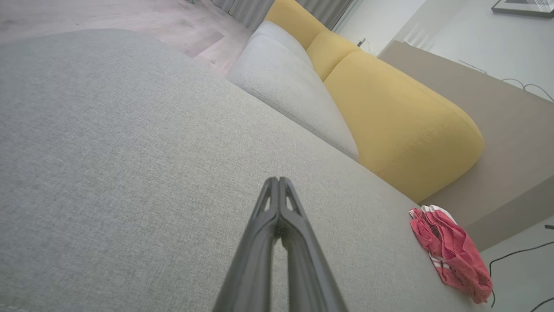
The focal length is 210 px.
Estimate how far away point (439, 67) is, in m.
1.169
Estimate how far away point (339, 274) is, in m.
0.264
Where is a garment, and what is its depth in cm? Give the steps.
Location: (449, 251)
Edges: (433, 264), (472, 241)
Size in the image = sqrt((472 - 433)^2 + (264 - 241)^2) = 45 px
Real size ≈ 8.8 cm
Distance from the camera = focal length * real size / size in the image = 210 * 8.8 / 45 = 41.1 cm
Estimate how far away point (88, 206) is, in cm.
16.0
